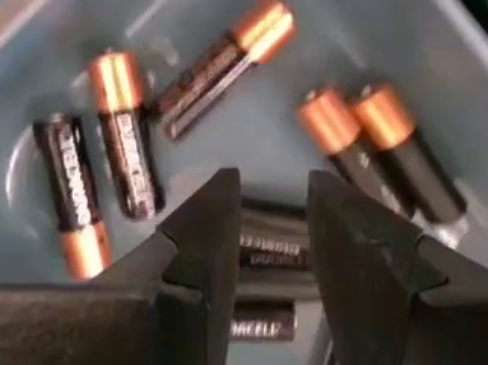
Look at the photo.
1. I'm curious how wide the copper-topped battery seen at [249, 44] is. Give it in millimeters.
11 millimeters
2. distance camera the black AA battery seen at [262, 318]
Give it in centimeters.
15.1 centimeters
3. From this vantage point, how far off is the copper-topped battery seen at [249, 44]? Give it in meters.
0.136 meters
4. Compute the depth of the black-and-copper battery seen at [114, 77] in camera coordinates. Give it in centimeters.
13.4 centimeters
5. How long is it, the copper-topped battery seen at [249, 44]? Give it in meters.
0.049 meters
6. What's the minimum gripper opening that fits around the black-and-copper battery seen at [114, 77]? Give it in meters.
0.013 meters
